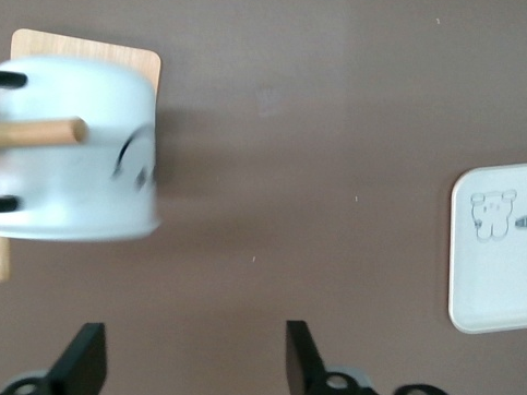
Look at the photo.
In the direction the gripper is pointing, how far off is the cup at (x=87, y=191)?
4.5 centimeters
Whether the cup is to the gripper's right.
No
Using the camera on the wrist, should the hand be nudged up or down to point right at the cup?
Up
